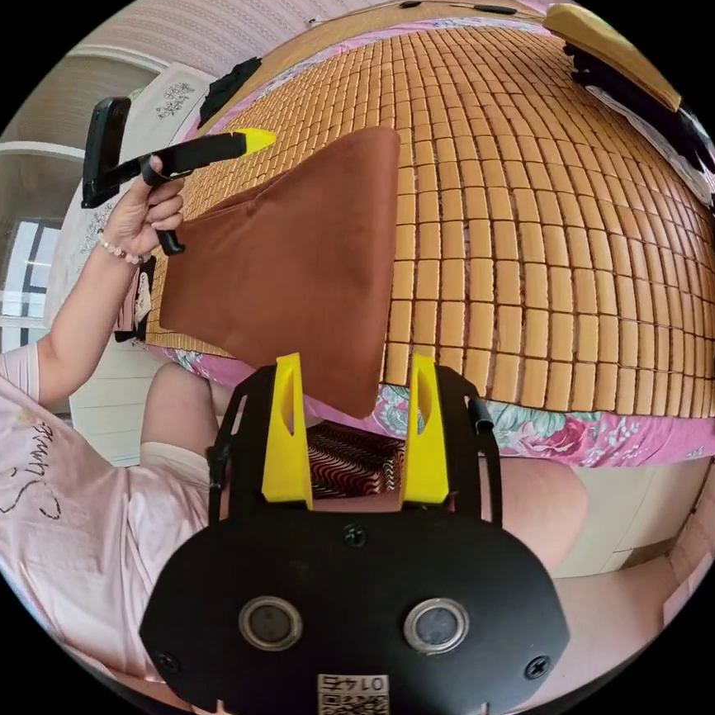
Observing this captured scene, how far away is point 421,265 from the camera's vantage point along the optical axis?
19.7 cm

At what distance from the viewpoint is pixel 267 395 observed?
9.0 centimetres

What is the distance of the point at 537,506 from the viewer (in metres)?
0.128

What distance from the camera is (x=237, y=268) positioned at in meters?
0.301

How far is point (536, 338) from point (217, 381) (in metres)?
0.514

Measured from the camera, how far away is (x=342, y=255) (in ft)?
0.718

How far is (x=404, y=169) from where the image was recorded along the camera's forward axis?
203 mm

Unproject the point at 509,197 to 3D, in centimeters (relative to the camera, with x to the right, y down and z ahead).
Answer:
(14.2, -14.7, 15.6)

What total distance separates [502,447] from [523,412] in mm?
42

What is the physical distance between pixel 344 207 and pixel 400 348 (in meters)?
0.155

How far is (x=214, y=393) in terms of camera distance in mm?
543

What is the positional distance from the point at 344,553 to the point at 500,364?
0.176m

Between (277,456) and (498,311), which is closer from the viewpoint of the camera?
(277,456)

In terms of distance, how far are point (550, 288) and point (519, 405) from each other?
0.100m

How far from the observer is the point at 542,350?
5.91 inches

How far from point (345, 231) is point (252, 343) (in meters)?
0.185

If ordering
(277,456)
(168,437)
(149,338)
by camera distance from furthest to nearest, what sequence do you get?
(149,338)
(168,437)
(277,456)

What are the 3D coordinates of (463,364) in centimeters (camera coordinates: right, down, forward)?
(8.8, 0.6, 18.1)

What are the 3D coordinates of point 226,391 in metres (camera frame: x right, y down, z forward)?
(-0.345, 0.091, 0.553)

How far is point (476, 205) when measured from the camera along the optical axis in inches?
6.70

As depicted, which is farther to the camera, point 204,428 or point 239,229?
point 204,428

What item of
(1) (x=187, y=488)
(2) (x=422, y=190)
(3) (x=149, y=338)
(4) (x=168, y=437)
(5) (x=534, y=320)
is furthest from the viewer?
(3) (x=149, y=338)

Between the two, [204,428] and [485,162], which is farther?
[204,428]
